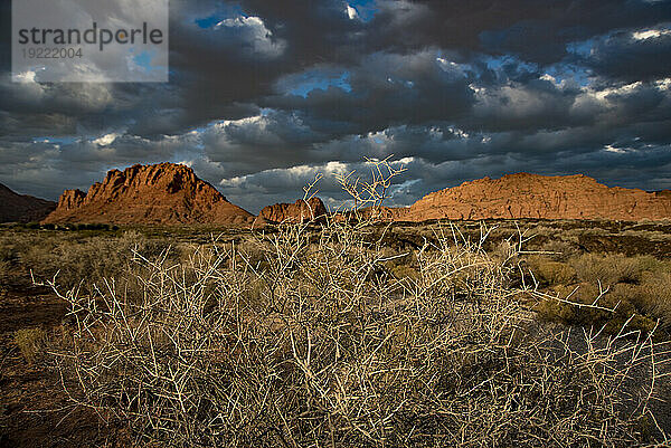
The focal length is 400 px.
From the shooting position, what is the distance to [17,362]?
5652 mm

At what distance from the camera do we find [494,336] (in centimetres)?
268

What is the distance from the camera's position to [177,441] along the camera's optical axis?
7.39 ft

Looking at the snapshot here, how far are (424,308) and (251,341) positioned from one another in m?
1.21

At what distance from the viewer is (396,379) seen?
2.33m

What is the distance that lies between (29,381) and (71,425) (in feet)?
5.09

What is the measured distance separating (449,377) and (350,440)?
1.02 m

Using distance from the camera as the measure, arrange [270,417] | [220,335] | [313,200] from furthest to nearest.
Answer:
1. [313,200]
2. [220,335]
3. [270,417]

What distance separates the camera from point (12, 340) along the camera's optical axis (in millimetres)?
6598

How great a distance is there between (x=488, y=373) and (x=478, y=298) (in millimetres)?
592

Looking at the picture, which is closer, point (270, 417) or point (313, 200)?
point (270, 417)

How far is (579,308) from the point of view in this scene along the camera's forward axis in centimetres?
792

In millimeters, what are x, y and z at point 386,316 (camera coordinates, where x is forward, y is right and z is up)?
(2617, 334, -609)

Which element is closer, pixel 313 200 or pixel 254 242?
pixel 254 242

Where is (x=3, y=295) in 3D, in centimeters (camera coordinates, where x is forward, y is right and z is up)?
(985, -819, -177)

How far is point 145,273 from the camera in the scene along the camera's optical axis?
1054 cm

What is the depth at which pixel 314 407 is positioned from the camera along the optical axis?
89.7 inches

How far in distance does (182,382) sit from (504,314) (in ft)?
6.97

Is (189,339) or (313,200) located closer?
(189,339)

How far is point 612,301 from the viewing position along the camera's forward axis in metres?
8.60

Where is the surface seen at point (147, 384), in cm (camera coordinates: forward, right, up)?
(231, -109, -93)

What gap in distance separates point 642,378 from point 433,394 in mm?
4550

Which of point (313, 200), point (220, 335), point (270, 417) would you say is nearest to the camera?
point (270, 417)
